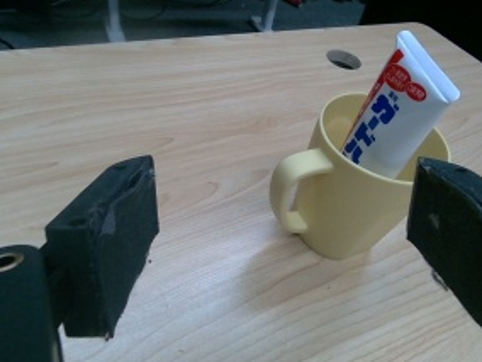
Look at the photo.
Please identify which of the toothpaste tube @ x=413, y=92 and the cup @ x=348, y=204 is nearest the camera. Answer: toothpaste tube
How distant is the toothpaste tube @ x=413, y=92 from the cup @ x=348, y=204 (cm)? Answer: 7.9
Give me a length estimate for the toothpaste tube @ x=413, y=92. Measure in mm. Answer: 68
